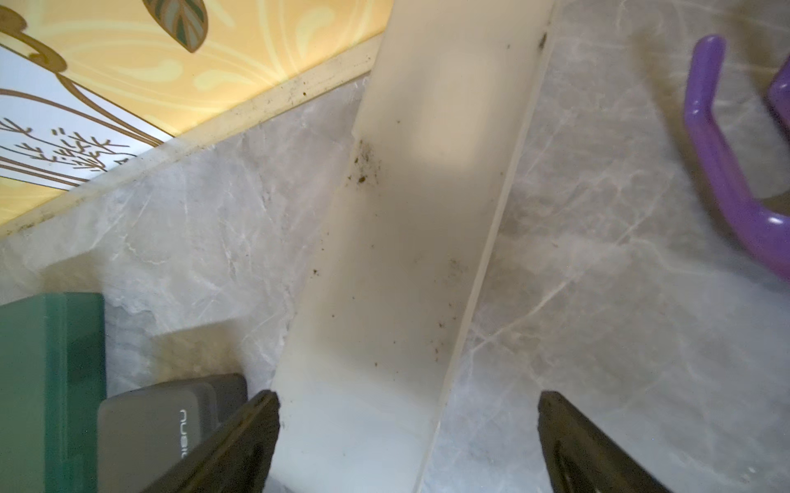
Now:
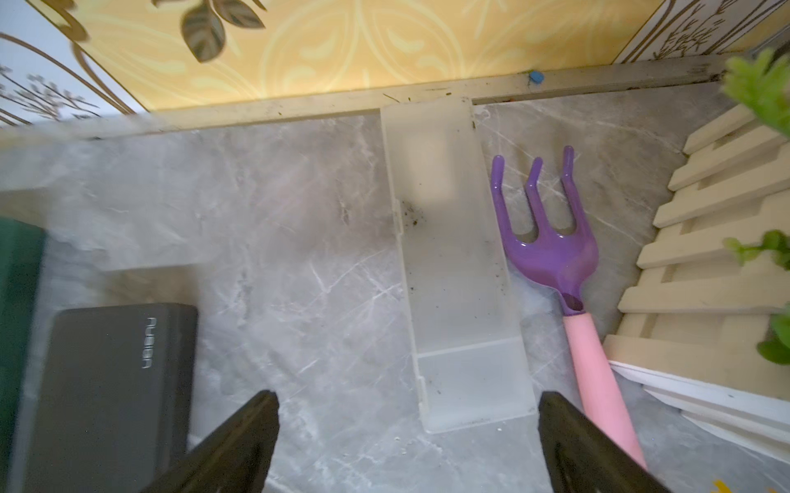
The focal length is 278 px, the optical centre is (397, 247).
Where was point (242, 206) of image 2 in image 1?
[274, 234]
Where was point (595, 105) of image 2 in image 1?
out of view
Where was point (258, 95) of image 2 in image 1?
[275, 77]
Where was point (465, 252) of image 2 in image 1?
[642, 254]
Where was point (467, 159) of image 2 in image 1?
[620, 72]
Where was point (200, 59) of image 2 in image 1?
[190, 47]
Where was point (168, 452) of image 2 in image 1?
out of view
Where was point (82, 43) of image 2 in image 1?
[65, 73]
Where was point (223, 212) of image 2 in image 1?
[254, 246]
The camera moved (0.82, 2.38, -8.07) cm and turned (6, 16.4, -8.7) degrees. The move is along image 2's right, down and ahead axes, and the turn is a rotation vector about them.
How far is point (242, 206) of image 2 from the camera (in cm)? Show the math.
Match in image 1: (274, 234)
Lens distortion: small
With the camera's turn undone = (274, 234) rotated by (-6, -16.4, 8.7) degrees = (164, 235)
Parallax in x = 164 - 242 = -78 px
Pixels from centre = 164 - 397 = -233 px
Depth = (focal length * move right - pixels from centre * move ahead) / parallax = (278 * 0.82 - (-233) * (-8.07)) / (-78) = (227.96 - 1880.31) / (-78) = -1652.35 / (-78) = 21.2 cm
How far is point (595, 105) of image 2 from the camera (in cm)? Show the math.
Match in image 1: out of view, so can't triangulate
Depth ~ 24.9 cm
